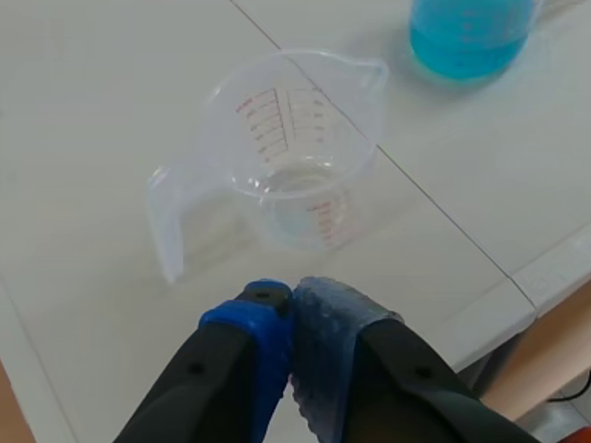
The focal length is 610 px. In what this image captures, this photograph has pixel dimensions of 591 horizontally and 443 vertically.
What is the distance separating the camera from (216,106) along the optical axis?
1.098 feet

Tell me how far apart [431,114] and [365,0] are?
0.396 ft

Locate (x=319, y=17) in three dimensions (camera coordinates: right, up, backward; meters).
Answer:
(0.017, 0.151, -0.472)

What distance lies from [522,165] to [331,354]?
12.11 inches

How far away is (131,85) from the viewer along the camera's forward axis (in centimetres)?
45.6

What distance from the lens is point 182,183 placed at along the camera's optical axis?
0.317 metres

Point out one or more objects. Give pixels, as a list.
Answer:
- empty beaker (297, 154)

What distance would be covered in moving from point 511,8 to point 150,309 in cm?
27.6

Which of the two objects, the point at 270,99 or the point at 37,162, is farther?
the point at 37,162

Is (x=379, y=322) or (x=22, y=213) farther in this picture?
(x=22, y=213)

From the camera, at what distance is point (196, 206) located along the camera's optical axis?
15.40 inches

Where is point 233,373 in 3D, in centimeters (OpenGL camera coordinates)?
(-1.0, -2.4, -9.4)

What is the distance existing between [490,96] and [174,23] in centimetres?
24.3

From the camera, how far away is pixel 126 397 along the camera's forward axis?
0.324 m

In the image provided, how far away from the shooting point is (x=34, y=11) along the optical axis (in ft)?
1.679

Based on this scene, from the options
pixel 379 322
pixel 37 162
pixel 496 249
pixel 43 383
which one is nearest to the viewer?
pixel 379 322

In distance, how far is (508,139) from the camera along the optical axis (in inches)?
15.61

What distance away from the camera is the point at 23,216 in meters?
0.398
